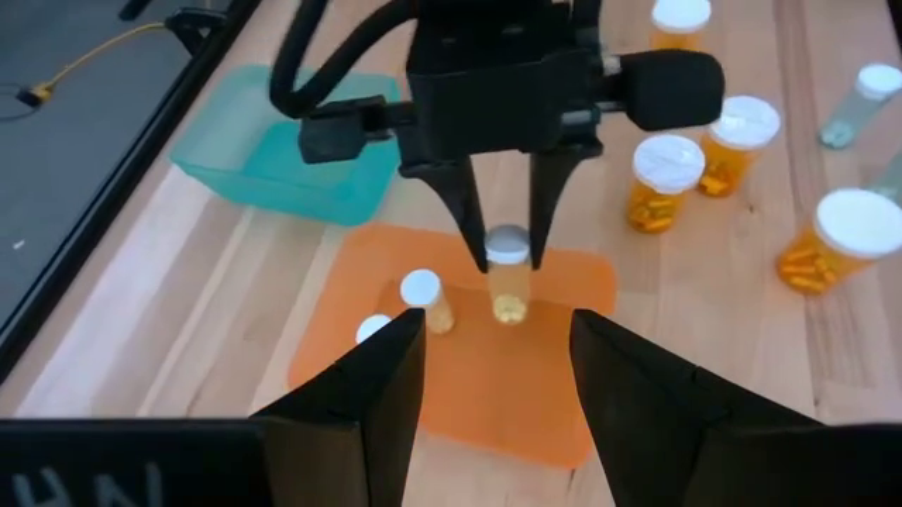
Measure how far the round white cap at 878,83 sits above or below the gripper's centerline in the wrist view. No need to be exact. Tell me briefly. Just 62 mm up.
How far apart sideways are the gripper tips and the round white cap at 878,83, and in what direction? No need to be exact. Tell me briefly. About 287 mm right, I think.
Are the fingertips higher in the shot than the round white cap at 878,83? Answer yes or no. No.
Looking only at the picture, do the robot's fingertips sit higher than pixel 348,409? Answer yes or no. Yes.
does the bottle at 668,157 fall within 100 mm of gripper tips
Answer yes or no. no
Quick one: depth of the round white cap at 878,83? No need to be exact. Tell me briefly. 318 mm or so.
